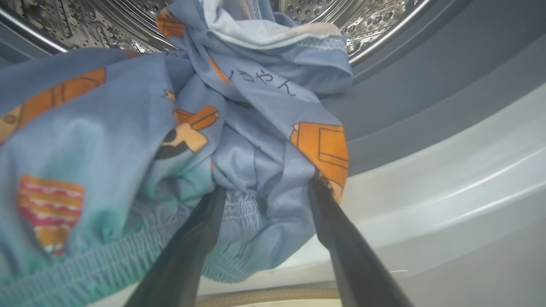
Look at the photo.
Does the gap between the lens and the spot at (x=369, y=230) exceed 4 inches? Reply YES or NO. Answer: YES
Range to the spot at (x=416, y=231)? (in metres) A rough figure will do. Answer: Around 0.15 metres.
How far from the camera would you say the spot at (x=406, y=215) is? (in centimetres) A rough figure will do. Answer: It's roughly 15 centimetres from the lens.
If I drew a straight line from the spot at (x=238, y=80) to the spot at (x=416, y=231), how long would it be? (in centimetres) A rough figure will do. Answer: Approximately 16 centimetres.
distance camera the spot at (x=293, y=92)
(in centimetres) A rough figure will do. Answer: It's about 11 centimetres away.
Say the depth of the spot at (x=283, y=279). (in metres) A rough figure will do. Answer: Maybe 0.24 metres.
